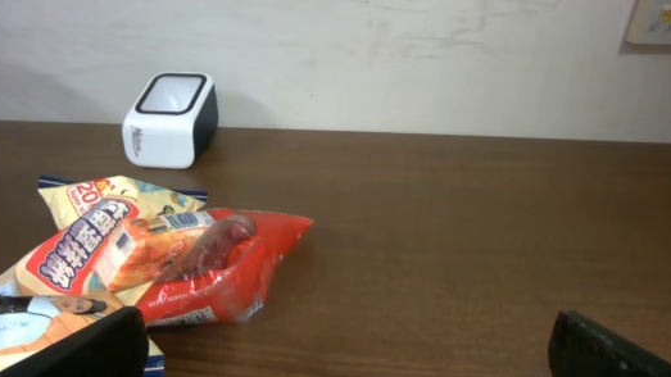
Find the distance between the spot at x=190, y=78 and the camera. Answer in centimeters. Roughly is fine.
56
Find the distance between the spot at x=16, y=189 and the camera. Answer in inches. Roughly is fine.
19
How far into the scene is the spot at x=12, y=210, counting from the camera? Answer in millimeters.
449
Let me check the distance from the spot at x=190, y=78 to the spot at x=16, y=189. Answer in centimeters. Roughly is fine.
24
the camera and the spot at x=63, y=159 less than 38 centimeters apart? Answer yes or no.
no
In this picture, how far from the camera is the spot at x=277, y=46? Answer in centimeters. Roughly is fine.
58
